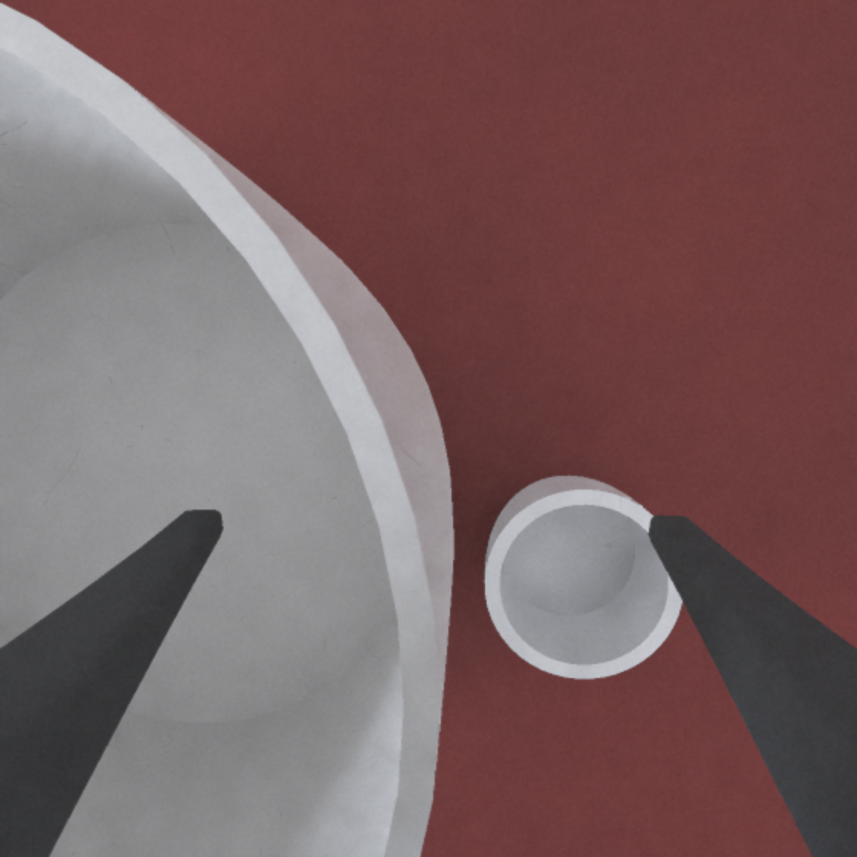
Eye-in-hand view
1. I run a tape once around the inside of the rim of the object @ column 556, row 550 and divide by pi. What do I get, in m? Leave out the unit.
0.04
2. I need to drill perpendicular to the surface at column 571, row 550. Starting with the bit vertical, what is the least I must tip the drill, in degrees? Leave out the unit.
0
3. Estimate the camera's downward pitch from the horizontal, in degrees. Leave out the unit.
82
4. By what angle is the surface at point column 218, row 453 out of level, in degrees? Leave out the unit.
0
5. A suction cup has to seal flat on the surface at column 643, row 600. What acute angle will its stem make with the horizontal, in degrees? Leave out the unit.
3
